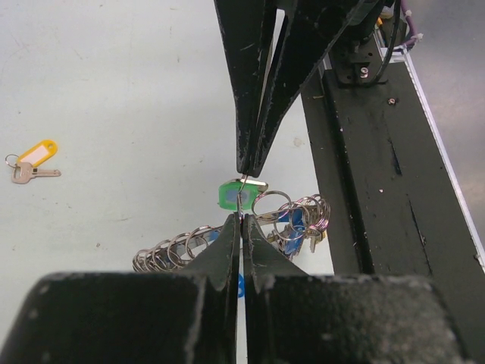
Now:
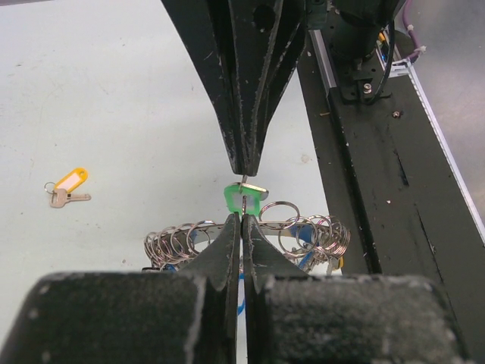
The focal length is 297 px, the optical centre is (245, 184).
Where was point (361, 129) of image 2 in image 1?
[355, 114]
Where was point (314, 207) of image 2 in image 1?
[306, 193]
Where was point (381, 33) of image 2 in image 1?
[379, 17]
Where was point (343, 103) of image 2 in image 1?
[338, 86]
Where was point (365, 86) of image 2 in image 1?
[362, 70]
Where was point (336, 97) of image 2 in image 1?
[332, 80]
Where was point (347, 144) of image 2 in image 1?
[341, 129]
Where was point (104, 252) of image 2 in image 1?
[75, 234]
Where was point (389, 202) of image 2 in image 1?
[381, 191]
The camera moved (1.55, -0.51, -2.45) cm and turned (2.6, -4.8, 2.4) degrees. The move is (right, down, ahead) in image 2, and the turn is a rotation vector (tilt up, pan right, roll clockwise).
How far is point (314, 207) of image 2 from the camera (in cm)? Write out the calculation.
Match in image 1: (306, 193)
Lens distortion: small
Without the rotation = (306, 193) rotated by (-2.6, 4.8, -2.4) degrees = (333, 204)
Parallax in x = 333 - 314 = 19 px
Pixels from centre = 333 - 245 = 88 px
Depth = (focal length · move right - pixels from centre · move ahead) / parallax = (297 · 1.55 - 88 · (-2.45)) / 19 = (460.35 - (-215.6)) / 19 = 675.95 / 19 = 35.6 cm
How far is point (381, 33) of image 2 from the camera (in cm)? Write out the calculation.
Match in image 1: (379, 17)
Lens distortion: small
Without the rotation = (379, 17) rotated by (-2.6, 4.8, -2.4) degrees = (399, 22)
Parallax in x = 399 - 381 = 18 px
Pixels from centre = 399 - 245 = 154 px
Depth = (focal length · move right - pixels from centre · move ahead) / parallax = (297 · 1.55 - 154 · (-2.45)) / 18 = (460.35 - (-377.3)) / 18 = 837.65 / 18 = 46.5 cm
